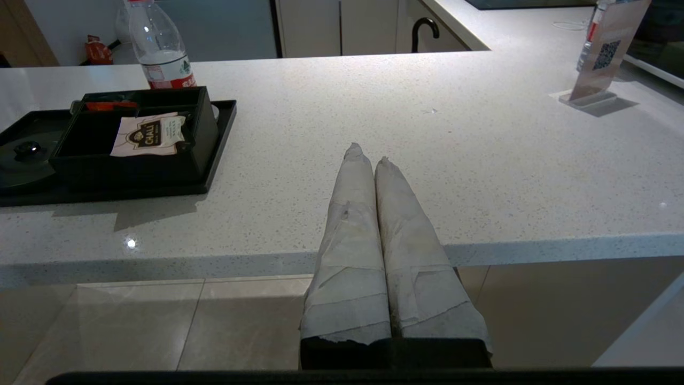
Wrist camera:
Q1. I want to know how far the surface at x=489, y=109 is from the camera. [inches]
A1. 23.4in

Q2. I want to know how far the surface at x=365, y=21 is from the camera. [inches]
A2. 75.5in

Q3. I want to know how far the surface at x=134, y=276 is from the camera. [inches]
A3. 14.8in

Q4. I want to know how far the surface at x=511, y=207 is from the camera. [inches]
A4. 16.1in

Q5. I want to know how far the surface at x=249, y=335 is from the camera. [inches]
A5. 49.4in

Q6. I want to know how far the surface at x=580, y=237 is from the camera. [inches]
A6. 14.6in

